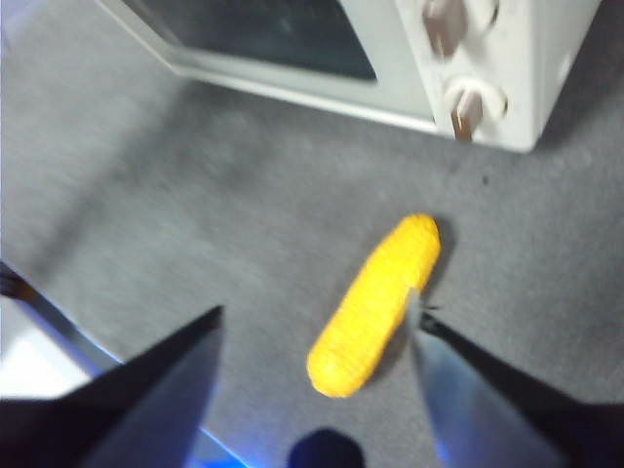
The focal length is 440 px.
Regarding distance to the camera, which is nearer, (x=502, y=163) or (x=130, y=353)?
(x=502, y=163)

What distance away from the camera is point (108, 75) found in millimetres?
548

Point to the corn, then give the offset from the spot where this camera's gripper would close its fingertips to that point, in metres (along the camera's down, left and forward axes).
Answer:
(375, 303), offset (0.020, -0.036, 0.150)

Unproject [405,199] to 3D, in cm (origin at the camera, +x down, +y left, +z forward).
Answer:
(-2.5, -6.5, 33.5)

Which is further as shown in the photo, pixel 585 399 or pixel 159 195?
pixel 159 195

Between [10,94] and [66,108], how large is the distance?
15.2 centimetres

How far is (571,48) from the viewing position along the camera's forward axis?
0.261m

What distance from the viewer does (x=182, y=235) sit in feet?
1.343

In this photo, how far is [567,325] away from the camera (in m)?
0.265

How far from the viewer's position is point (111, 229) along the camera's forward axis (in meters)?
0.449

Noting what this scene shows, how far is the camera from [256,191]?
0.393 m

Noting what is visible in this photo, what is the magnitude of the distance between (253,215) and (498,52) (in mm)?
238

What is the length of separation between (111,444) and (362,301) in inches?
8.85

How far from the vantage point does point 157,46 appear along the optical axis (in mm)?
410

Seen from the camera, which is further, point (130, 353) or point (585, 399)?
point (130, 353)

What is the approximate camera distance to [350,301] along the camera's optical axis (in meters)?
0.290

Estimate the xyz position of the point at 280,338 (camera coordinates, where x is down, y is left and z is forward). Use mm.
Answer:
(81, 30, 336)

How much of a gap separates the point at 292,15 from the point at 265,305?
0.209m
